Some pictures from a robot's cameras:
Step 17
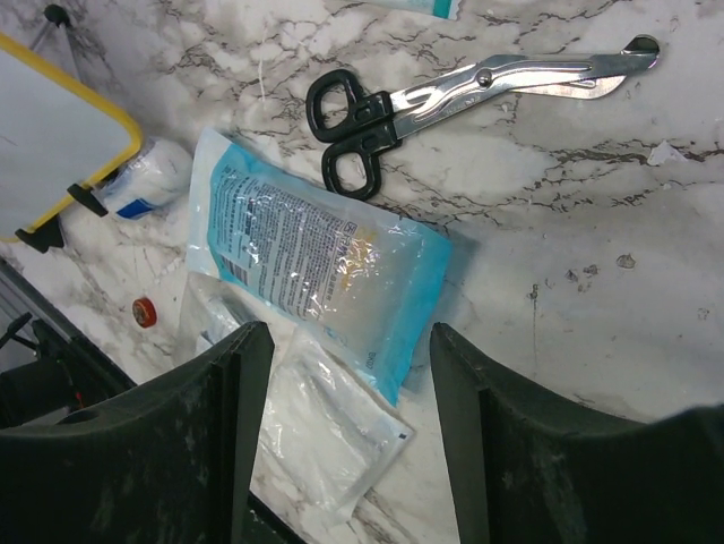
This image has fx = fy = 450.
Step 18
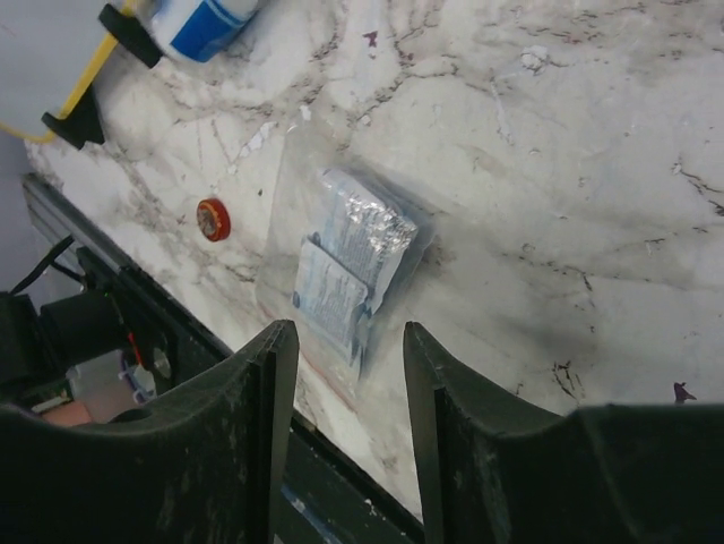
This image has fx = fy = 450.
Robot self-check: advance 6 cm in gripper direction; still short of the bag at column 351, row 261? No.
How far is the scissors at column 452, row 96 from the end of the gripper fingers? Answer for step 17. 10.4 cm.
